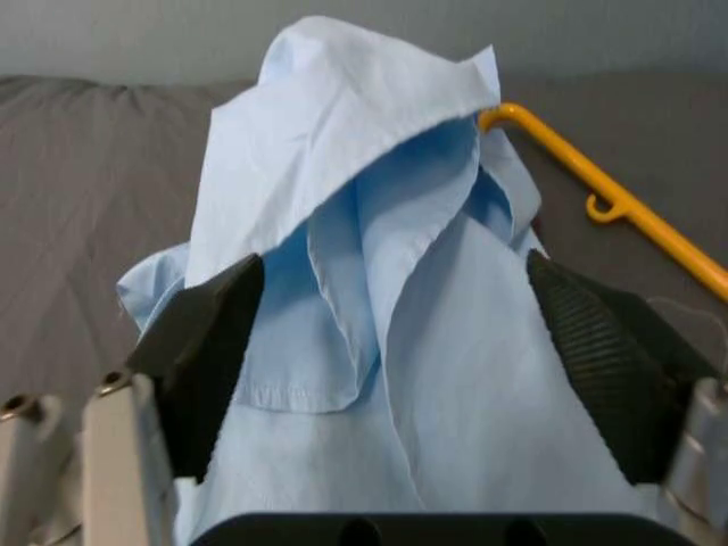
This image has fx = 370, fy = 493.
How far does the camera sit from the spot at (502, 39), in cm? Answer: Close to 36.7 cm.
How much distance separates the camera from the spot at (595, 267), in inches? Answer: Somewhere near 10.4 in.
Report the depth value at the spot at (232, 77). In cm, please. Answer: About 49.4 cm from the camera.
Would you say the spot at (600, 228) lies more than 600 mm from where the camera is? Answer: no
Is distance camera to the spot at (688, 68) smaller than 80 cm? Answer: yes
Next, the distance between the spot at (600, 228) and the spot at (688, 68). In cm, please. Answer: I'd say 17.6 cm.
